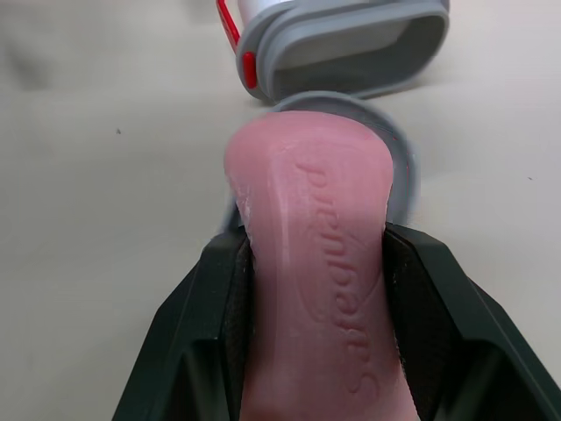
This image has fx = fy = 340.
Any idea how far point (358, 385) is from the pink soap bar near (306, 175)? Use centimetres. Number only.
4.8
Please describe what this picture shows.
A pink bar of soap with raised lettering is held between two dark gripper fingers above a pale surface, with a grey round object beneath it and a grey and white object with red parts behind it.
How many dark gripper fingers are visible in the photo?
Two gripper fingers
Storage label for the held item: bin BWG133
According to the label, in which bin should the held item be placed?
The held item should be placed in bin BWG133.
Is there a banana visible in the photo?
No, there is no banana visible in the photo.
